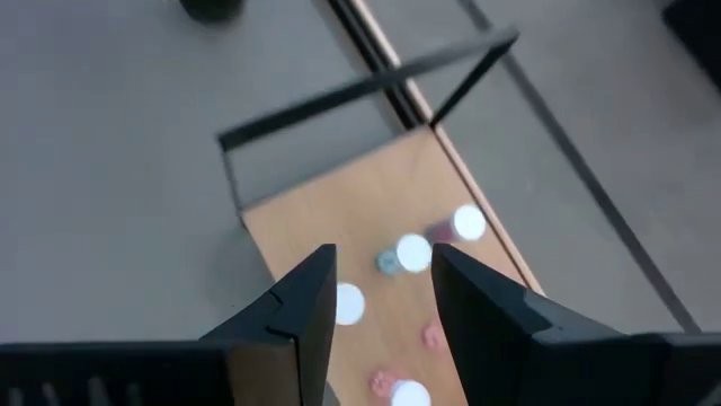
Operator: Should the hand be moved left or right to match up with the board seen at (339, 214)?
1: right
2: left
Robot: 2: left
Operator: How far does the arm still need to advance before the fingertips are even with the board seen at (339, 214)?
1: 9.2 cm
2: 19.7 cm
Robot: 2: 19.7 cm
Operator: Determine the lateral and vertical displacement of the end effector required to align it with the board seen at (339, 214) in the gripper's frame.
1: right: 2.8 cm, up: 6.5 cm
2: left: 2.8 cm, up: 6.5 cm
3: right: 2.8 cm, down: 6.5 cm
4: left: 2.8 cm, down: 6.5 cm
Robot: 4: left: 2.8 cm, down: 6.5 cm
